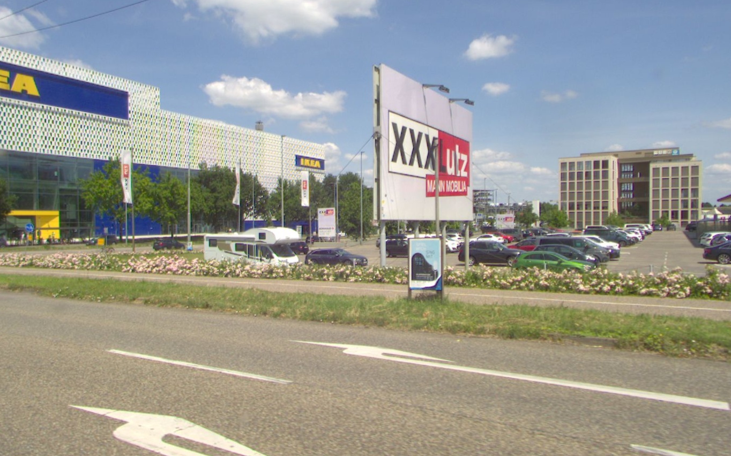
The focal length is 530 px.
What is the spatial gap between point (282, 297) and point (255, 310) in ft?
2.93

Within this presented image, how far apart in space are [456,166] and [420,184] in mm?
3404

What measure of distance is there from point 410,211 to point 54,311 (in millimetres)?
10205

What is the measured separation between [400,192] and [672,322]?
896 cm

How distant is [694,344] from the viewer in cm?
684

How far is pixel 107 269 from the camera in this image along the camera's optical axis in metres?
20.0

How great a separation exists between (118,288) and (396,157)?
8.40 m

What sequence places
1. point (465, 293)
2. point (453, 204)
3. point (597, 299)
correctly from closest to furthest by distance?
1. point (597, 299)
2. point (465, 293)
3. point (453, 204)

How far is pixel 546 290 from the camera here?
12.7m

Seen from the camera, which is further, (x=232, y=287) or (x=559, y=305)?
(x=232, y=287)

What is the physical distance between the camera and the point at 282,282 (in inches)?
574

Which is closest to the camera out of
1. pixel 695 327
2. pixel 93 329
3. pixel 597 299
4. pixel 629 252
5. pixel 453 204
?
pixel 695 327

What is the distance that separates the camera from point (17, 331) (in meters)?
7.90

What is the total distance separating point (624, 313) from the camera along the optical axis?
8849 millimetres

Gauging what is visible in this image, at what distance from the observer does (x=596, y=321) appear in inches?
311

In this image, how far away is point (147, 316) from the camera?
955 centimetres

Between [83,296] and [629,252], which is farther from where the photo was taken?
[629,252]

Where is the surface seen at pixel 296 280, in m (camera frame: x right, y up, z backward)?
(-2.09, -1.51, -15.76)

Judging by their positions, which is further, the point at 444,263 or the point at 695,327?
the point at 444,263

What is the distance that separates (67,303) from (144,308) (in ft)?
7.68

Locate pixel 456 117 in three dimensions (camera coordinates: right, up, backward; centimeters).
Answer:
(336, 397, -2002)

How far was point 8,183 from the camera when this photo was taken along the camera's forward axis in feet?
230

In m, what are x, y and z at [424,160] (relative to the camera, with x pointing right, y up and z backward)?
(1.90, 2.12, -17.38)
